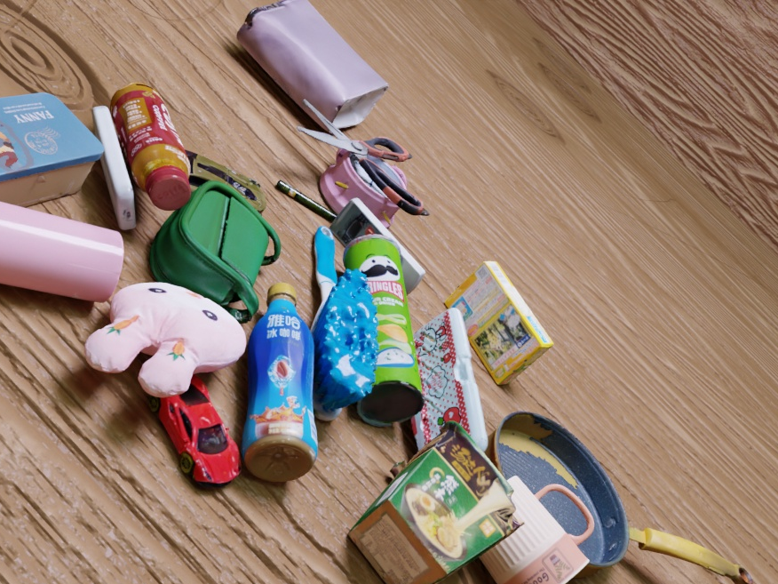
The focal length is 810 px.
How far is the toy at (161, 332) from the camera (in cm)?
69.6
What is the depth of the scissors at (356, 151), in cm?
108.3
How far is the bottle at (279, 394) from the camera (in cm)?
76.3
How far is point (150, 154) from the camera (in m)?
0.799
